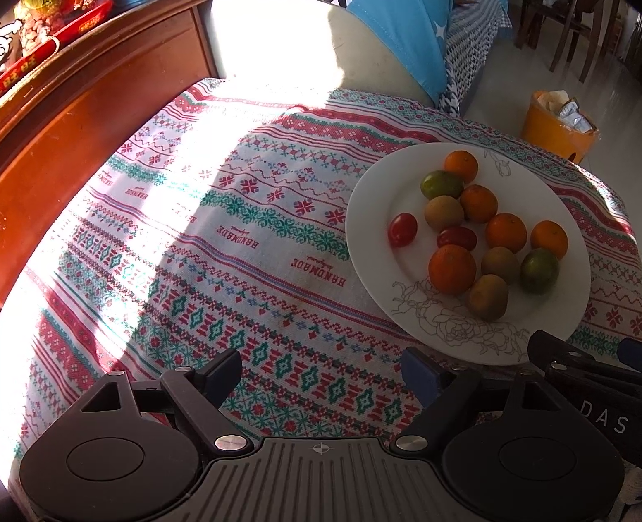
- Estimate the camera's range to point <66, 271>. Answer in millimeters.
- 226 mm
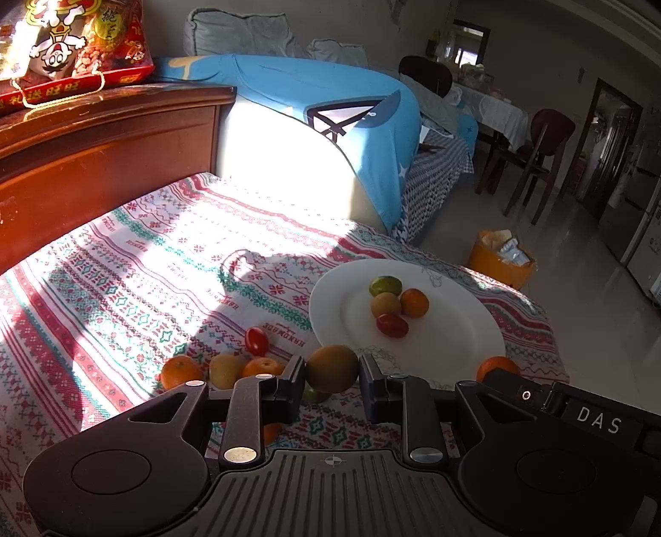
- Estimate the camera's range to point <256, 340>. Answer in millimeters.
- 245 mm
